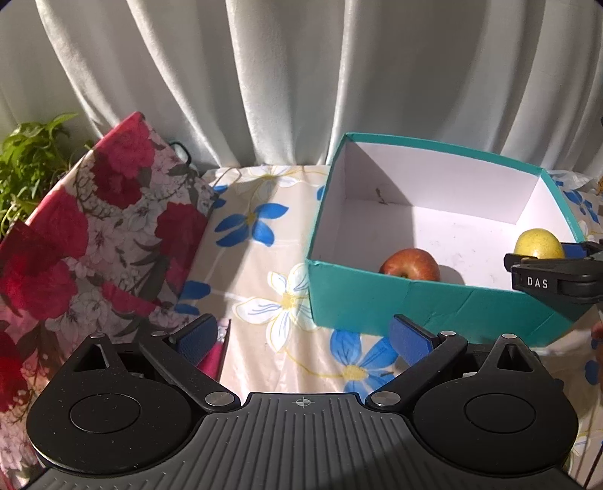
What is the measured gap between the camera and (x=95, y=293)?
238 millimetres

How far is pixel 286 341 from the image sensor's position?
272 millimetres

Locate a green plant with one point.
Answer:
(30, 158)

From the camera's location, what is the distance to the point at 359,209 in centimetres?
38.8

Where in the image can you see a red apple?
[410,265]

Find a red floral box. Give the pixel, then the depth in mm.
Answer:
[94,234], 247 mm

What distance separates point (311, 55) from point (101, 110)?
0.383 meters

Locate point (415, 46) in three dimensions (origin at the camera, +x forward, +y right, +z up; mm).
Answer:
(300, 163, 288)

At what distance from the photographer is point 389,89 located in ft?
1.177

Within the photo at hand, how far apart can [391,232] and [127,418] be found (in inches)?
13.91

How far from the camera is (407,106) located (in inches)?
15.15

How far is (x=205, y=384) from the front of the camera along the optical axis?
6.4 centimetres

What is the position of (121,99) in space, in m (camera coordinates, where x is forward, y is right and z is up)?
(0.374, -0.320, 0.265)

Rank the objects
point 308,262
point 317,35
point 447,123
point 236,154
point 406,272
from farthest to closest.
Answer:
point 236,154 > point 447,123 > point 317,35 > point 406,272 > point 308,262

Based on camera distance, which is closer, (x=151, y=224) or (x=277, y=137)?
(x=151, y=224)

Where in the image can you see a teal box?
(415, 305)

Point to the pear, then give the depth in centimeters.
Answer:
(538, 244), 19.5 centimeters

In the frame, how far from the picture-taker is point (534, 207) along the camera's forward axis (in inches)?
11.39

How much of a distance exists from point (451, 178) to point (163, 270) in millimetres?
385

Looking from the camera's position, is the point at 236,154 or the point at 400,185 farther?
the point at 236,154

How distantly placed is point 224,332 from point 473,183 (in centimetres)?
36.1

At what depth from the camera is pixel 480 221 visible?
0.353 m
